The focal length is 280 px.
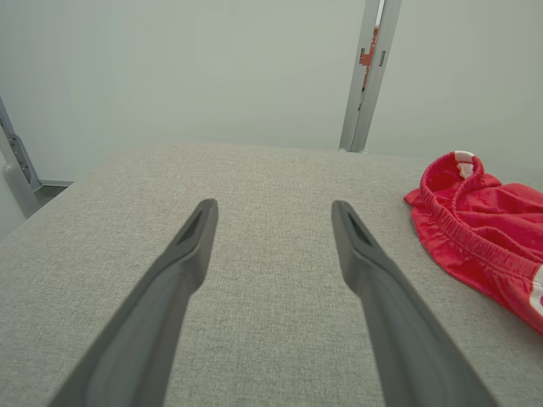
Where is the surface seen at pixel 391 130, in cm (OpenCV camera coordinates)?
(33.0, -20.0, 75.7)

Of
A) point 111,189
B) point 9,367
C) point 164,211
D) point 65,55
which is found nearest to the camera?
point 9,367

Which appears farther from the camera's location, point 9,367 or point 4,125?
point 4,125

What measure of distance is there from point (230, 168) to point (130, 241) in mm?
169

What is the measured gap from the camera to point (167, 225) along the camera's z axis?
0.284 m

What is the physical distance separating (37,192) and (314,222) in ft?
3.282

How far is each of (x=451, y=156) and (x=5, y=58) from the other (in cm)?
102.6

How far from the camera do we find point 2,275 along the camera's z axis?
233 mm

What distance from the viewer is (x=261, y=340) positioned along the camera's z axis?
19.6 centimetres

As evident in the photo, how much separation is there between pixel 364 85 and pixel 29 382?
0.780 meters

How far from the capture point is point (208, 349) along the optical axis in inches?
7.50

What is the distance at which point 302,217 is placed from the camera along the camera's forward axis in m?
0.300

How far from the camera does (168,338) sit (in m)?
0.067

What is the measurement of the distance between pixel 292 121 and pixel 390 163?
15.03 inches

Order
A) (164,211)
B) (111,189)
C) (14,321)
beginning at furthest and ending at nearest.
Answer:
(111,189), (164,211), (14,321)

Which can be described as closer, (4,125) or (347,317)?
(347,317)

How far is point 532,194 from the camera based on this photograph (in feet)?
0.911

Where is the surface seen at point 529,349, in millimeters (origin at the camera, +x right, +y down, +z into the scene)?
(186, 105, 196)

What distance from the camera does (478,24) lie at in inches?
23.74

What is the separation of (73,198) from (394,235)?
1.238ft

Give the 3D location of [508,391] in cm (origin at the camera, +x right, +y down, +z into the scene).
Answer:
(15.3, 12.2, 17.6)

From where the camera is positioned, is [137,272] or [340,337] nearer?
[340,337]

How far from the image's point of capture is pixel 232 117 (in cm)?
75.1
